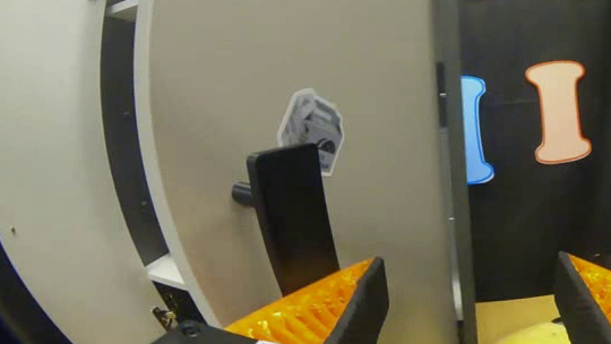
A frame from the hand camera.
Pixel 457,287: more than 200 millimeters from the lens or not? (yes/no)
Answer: Yes
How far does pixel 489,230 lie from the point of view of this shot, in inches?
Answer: It's roughly 32.8 inches from the lens.
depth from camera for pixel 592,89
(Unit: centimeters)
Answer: Pixel 592,89 sits about 69.8 centimeters away.
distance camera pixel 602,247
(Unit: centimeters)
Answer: 74.8 centimeters or so.
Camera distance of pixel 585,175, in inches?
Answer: The depth is 29.5 inches.
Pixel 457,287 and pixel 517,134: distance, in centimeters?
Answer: Roughly 64.4 centimeters.
